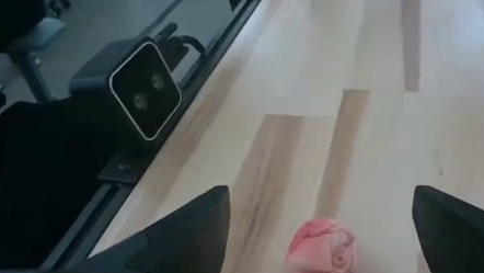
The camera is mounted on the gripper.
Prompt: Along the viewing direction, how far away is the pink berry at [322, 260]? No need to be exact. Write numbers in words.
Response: Twelve centimetres

